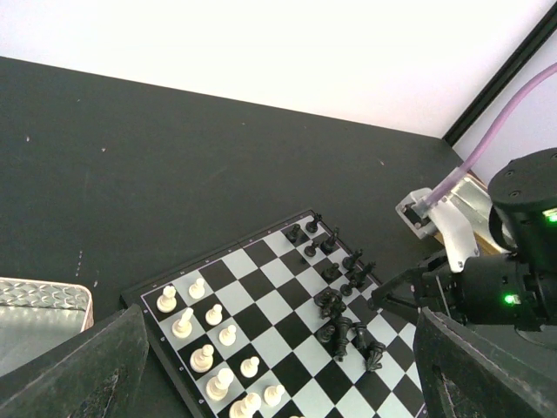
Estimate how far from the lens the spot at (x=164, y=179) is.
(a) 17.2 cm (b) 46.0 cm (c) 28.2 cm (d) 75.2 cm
b

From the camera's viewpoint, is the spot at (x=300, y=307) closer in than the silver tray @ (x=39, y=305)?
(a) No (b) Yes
a

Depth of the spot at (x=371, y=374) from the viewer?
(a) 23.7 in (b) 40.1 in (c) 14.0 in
c

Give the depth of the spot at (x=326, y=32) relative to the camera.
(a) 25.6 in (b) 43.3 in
a

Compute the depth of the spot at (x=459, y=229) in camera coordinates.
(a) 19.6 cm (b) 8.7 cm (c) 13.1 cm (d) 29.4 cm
d

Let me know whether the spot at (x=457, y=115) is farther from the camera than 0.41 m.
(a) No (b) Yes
b

